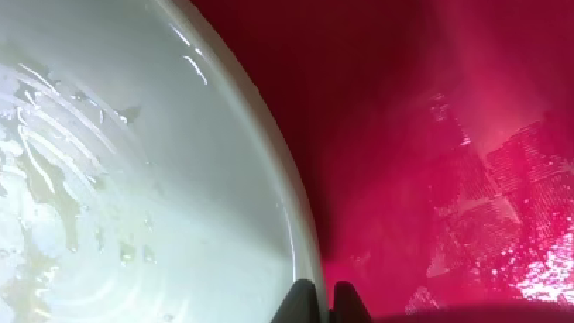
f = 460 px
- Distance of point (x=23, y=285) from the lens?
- From the look of it, point (x=23, y=285) is 138 millimeters from the camera.
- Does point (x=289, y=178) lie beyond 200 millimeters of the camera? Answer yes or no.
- no
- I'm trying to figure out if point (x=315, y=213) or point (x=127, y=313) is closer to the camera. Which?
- Comparing point (x=315, y=213) and point (x=127, y=313), the smaller distance from the camera belongs to point (x=315, y=213).
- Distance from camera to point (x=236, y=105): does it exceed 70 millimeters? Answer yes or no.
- yes
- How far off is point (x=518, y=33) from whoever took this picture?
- Looking through the camera, point (x=518, y=33) is about 72 millimeters away.
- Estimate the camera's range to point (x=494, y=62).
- The picture puts point (x=494, y=62) at a depth of 75 millimeters.
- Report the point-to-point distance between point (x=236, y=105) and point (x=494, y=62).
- Between point (x=236, y=105) and point (x=494, y=62), the distance is 51 millimeters.
